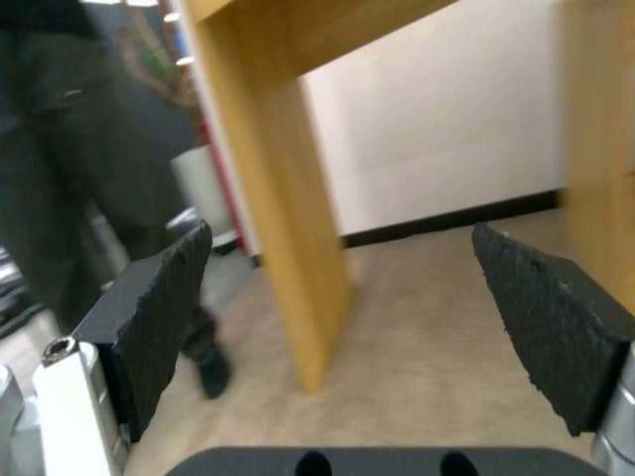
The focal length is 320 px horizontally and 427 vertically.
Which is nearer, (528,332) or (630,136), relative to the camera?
(528,332)

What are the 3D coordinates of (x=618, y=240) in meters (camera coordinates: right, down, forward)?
(0.559, 0.006, 0.581)

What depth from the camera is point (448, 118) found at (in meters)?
1.062

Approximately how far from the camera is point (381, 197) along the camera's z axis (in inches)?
48.27

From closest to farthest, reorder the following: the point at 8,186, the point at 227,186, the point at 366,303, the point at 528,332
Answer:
1. the point at 528,332
2. the point at 8,186
3. the point at 366,303
4. the point at 227,186

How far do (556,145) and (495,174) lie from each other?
0.175 meters

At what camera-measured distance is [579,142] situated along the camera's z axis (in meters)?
0.718

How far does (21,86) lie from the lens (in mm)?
701

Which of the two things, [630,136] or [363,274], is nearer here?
[630,136]

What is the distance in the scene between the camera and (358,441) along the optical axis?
25.42 inches

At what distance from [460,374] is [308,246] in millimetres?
423

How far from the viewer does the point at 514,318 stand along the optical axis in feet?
0.331

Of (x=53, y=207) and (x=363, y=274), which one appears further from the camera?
(x=363, y=274)

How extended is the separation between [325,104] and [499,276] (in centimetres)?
115.8

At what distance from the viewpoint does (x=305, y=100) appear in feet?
3.051

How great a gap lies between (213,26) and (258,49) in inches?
5.76

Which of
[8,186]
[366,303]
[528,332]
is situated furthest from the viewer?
[366,303]

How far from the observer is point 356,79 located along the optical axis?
1133mm

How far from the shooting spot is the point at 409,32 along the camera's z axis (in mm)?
1026

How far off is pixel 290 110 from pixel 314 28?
0.584ft

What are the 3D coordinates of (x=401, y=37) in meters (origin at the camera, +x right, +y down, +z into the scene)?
(0.276, -0.493, 1.041)

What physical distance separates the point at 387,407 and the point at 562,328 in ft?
2.184

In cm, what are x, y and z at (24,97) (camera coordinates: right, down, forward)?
(-65.5, -23.2, 70.5)
